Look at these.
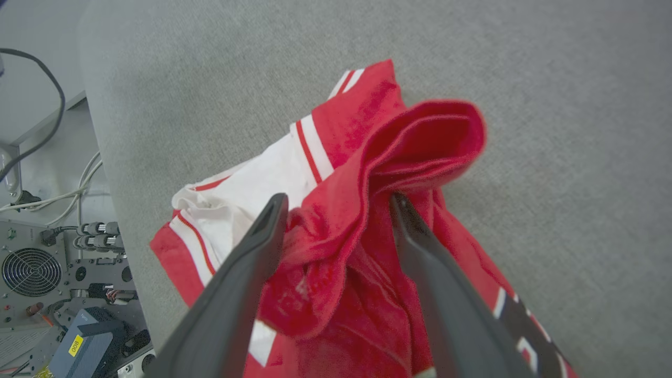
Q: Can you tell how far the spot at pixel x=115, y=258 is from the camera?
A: Estimated at 41 centimetres.
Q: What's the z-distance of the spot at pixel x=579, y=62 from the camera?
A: I'd say 16 centimetres.
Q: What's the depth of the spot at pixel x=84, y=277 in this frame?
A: Roughly 43 centimetres from the viewpoint.
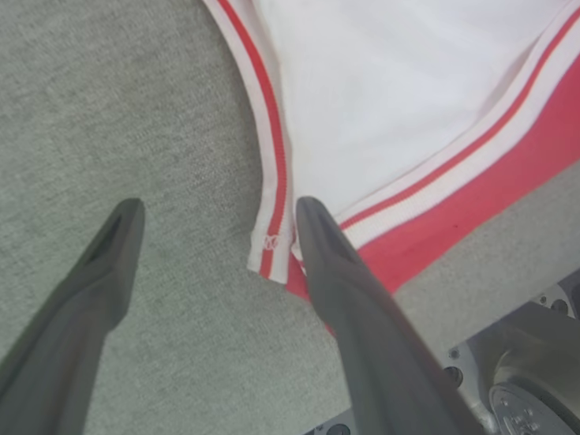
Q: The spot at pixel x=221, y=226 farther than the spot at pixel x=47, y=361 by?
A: By about 8 centimetres.
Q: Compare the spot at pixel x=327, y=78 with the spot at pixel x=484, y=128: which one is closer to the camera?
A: Looks like the spot at pixel x=327, y=78.
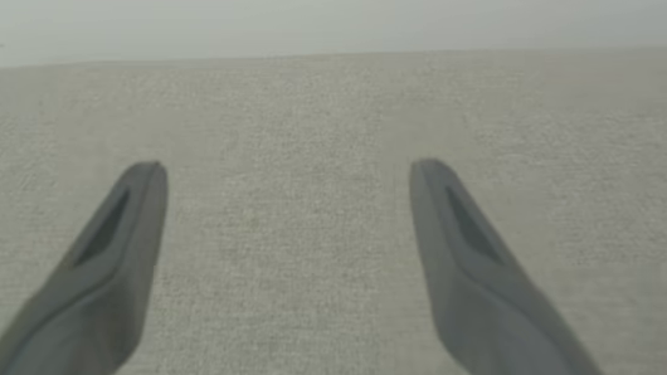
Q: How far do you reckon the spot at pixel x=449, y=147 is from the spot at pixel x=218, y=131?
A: About 13 centimetres, straight-line.
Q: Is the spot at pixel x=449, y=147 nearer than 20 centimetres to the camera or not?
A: no
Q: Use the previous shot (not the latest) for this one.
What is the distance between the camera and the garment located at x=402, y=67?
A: Its depth is about 14 centimetres.
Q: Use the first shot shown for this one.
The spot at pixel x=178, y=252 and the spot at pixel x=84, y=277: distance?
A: Straight line: 43 centimetres.
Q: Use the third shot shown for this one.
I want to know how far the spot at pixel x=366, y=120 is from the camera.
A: The spot at pixel x=366, y=120 sits about 36 centimetres away.
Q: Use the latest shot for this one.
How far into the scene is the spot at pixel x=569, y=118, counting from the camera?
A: About 36 centimetres from the camera.
